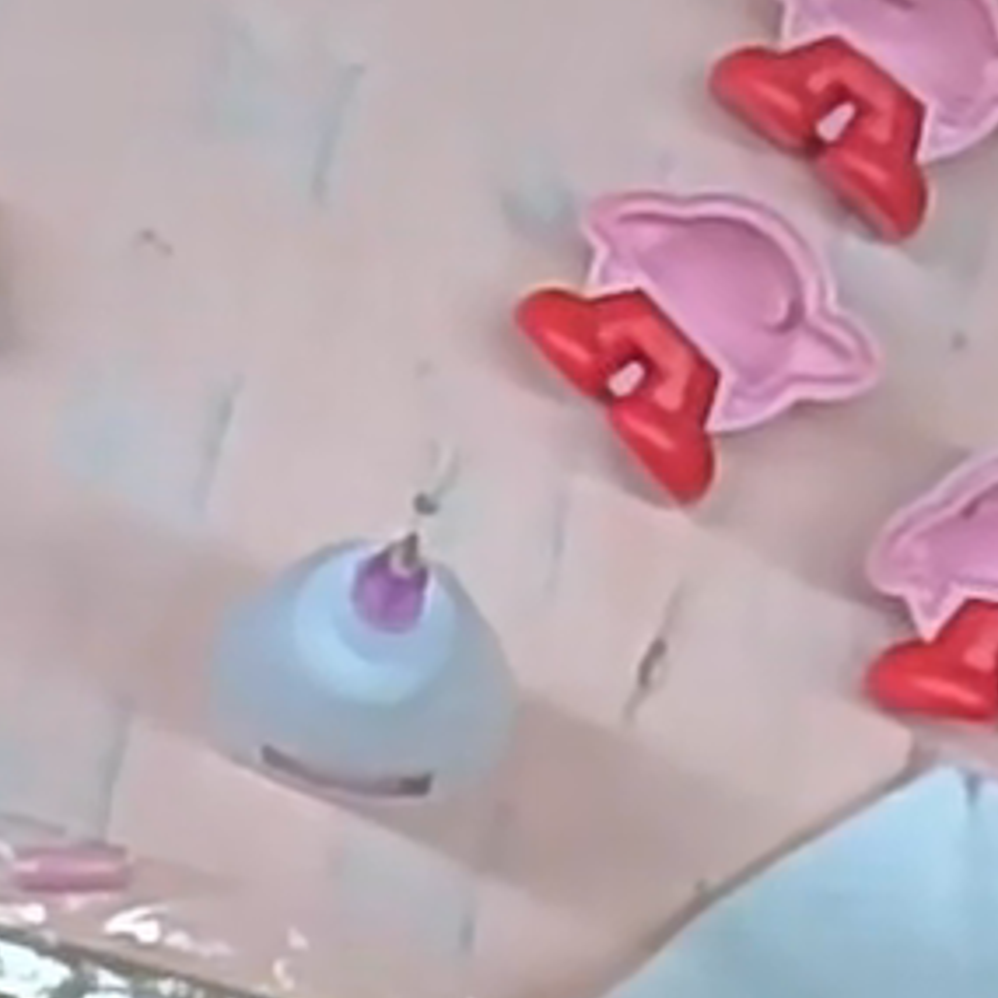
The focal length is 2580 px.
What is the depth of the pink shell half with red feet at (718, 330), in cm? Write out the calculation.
Opposite edges: (603, 202), (753, 428)
Actual size ≈ 3.3 cm
Size in pixels = √((753 - 603)² + (428 - 202)²) = 271 px
Distance from the camera = focal length · actual size / size in pixels = 2580 · 3.3 / 271 = 31.4 cm
